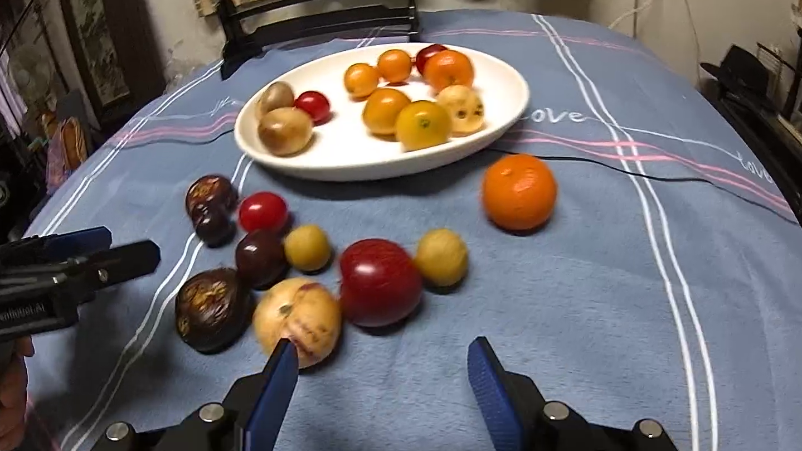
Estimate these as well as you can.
the deep red apple near (381, 287) aperture needed (metres): 0.035
greater camera distance (the white plate, the red tomato near (263, 212)): white plate
the deep red apple near (381, 287) camera range (metres): 0.142
